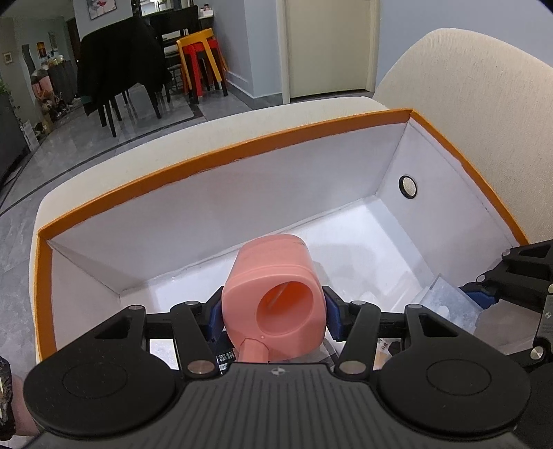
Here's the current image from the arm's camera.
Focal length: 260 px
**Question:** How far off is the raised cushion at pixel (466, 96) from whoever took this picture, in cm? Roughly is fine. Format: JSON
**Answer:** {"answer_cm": 26}

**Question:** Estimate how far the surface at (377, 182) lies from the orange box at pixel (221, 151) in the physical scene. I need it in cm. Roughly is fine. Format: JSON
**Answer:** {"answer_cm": 17}

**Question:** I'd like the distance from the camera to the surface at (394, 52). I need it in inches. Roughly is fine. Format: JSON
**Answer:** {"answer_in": 21}

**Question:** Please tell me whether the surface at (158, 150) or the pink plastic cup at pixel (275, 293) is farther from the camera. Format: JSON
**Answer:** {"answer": "surface at (158, 150)"}

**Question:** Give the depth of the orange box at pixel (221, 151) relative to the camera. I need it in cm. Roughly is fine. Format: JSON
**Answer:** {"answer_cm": 14}

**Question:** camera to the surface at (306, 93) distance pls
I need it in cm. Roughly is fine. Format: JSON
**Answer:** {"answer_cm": 167}

